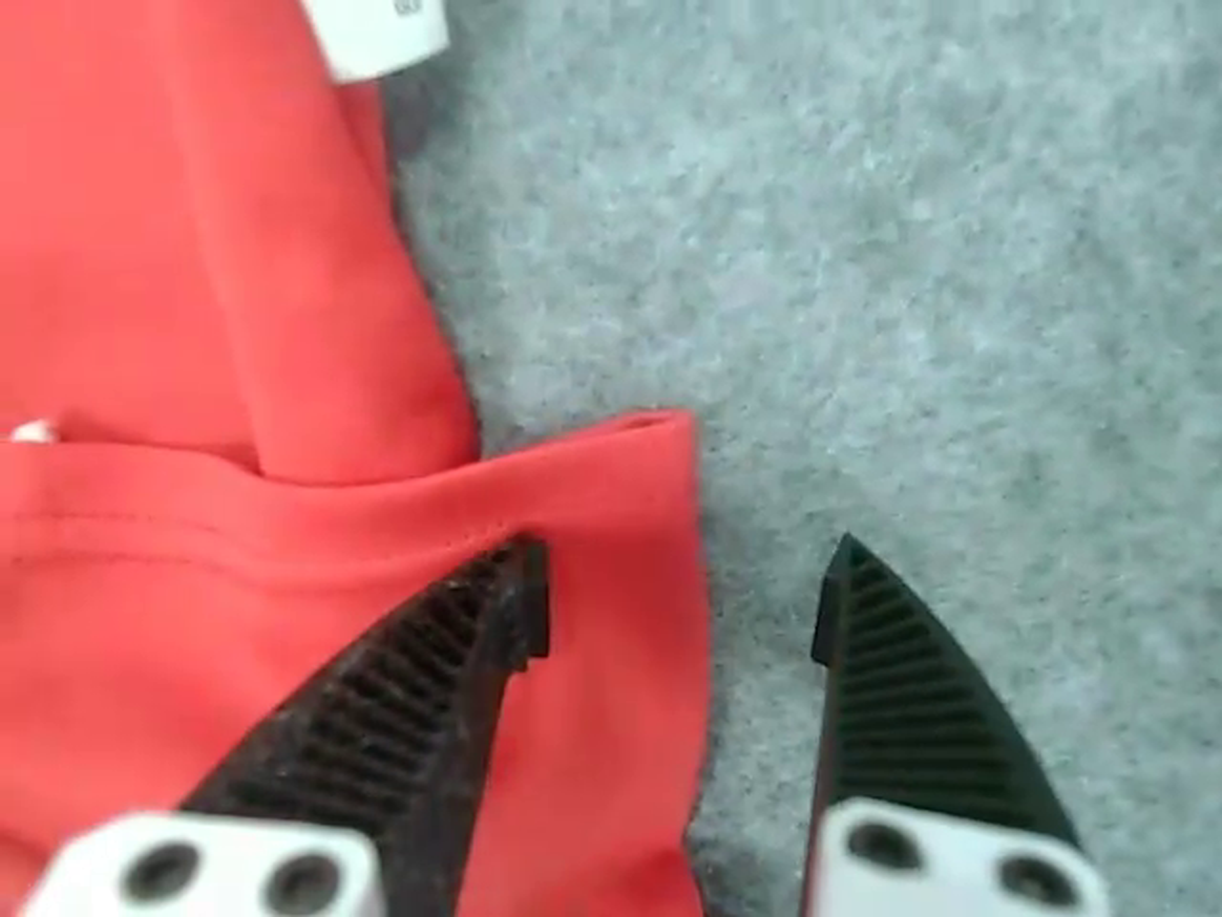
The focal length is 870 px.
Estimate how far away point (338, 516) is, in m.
0.122
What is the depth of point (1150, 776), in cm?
15.0
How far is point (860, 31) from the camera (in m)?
0.105
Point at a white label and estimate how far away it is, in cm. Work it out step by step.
Pixel: (377, 29)
Opposite edges: (317, 41), (449, 41)
Size in pixels = 449 - 317 = 132 px
Real size ≈ 1.5 cm
Depth = focal length * real size / size in pixels = 870 * 1.5 / 132 = 9.9 cm
